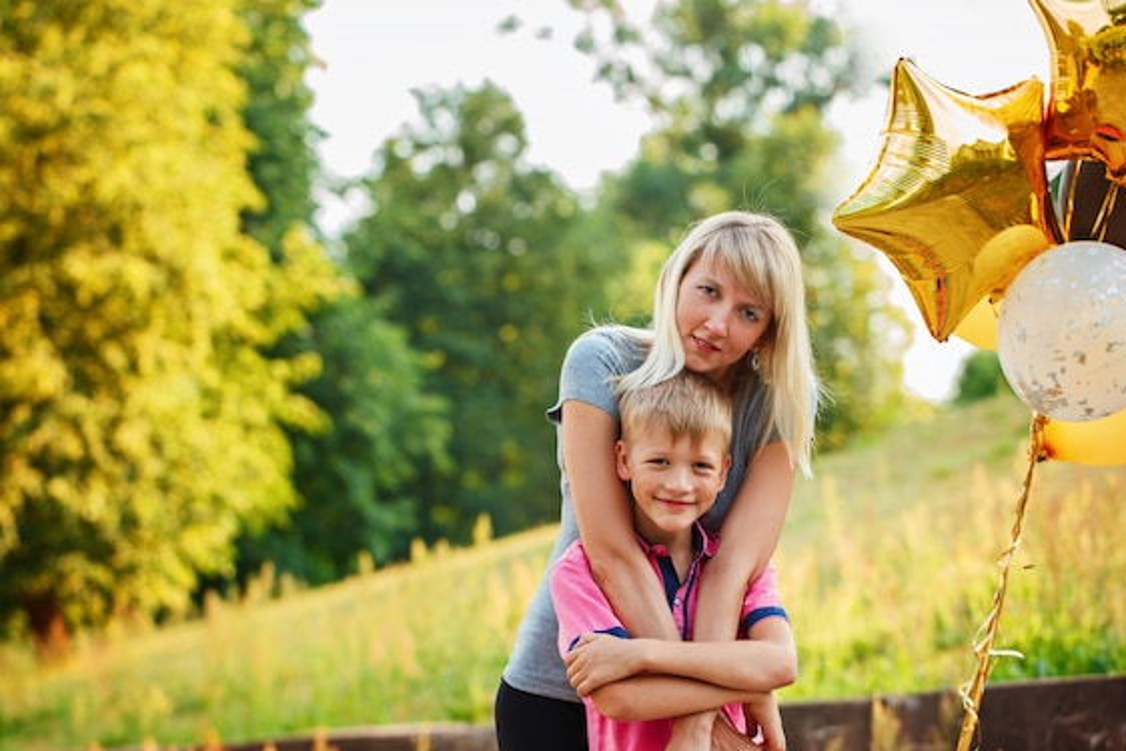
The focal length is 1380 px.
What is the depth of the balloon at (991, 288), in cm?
247.9
